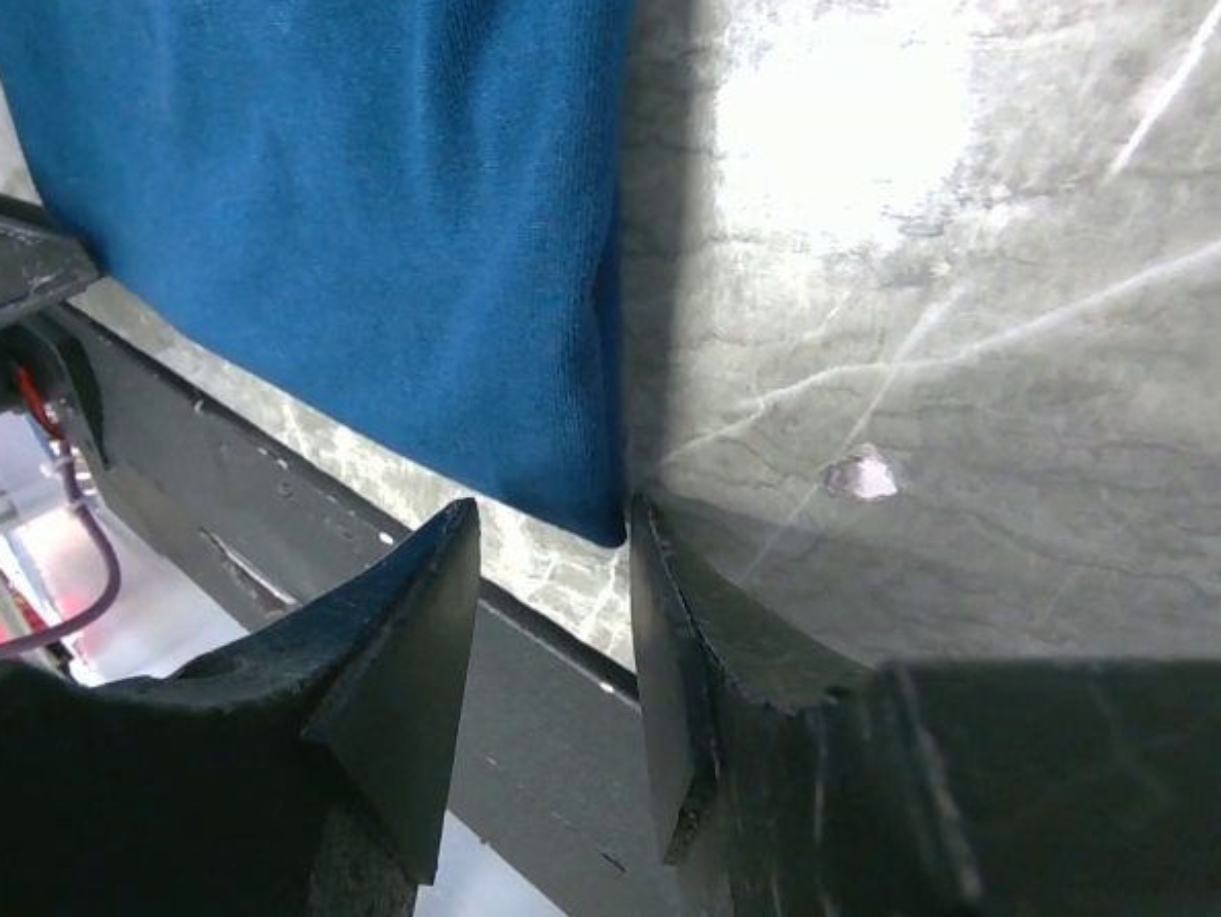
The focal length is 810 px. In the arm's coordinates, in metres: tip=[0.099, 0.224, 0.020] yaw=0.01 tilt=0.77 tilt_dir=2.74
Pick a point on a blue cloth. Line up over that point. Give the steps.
Blue cloth: pixel (334, 144)
Where the gripper would land: (554, 519)
Error right in the picture ≈ -0.049 m
Error up in the picture ≈ 0.059 m
Picture right, in the arm's axes = (cos(yaw), sin(yaw)) = (cos(0.01), sin(0.01)) = (1.000, 0.010)
Picture up, in the arm's axes = (-sin(yaw), cos(yaw)) = (-0.010, 1.000)
Move = error right × picture right + error up × picture up = -0.049 × (1.000, 0.010) + 0.059 × (-0.010, 1.000) = (-0.050, 0.059) m
Target = tip + move = (0.099, 0.224) + (-0.050, 0.059) = (0.049, 0.283) m
Distance to move = √((-0.050)² + 0.059²) = 0.077 m
Lined up before moving (within 0.02 m)? 0.077 ≥ 0.02, so no
